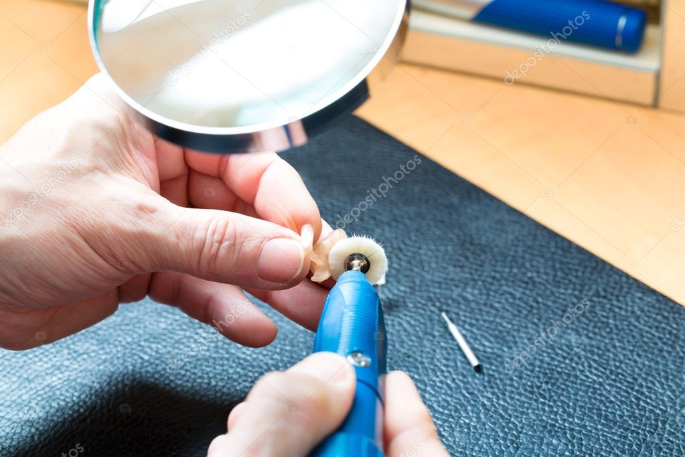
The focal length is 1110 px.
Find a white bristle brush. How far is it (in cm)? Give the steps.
Location: (359, 248)
Edge pixels: (330, 251), (387, 263)
Span in the image = sqrt((387 - 330)^2 + (263 - 251)^2) = 58 px
Real span: about 2.1 cm
Depth = focal length * real span / span in the image = 1110 * 2.1 / 58 = 40.2 cm
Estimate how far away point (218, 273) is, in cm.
37.5
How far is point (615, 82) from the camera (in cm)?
51.3
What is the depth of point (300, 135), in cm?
29.5
